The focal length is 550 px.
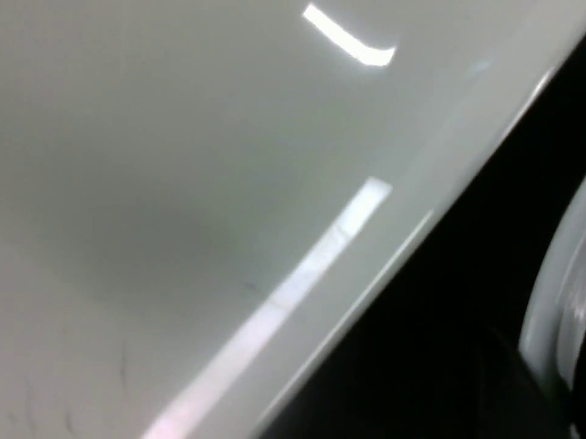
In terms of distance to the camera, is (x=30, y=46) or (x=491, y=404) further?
(x=30, y=46)

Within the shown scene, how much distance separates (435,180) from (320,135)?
28mm

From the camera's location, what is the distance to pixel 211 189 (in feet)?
0.384

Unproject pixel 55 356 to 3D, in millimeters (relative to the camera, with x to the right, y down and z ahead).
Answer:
(-50, 29, 122)

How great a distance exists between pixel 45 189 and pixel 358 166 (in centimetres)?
6.4

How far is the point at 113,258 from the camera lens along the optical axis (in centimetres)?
11.9

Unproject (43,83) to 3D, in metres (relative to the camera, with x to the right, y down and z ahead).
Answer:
(-0.049, -0.027, 0.114)

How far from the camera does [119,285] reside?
12.0 cm

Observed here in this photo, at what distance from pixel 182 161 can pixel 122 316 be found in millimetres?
35

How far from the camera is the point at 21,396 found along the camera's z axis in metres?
0.122

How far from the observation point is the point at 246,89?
114 mm

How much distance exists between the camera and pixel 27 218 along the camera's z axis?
11.8cm

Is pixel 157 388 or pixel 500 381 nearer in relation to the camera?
pixel 500 381

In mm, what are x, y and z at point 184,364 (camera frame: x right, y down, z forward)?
(-23, 32, 122)

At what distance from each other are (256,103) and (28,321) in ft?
0.215

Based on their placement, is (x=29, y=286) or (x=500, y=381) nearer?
(x=500, y=381)

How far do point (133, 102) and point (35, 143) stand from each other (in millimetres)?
21

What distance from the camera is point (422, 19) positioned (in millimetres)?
111

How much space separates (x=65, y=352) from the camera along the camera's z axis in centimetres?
12.1

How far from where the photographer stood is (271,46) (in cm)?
11.2
